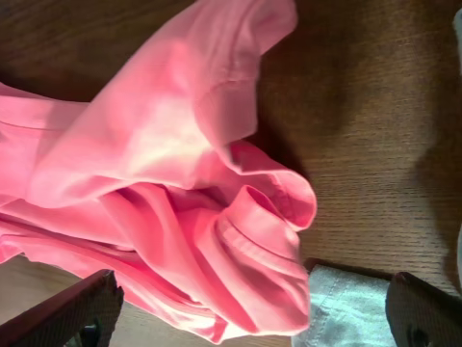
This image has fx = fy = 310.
- After a quarter turn to the left, which edge would the pink fabric seen at (119,183) be closer to, the top or bottom?
= bottom
- Assuming x increases rightward, does the pink fabric seen at (119,183) have a smaller x-coordinate than the image's centre pixel?
= yes
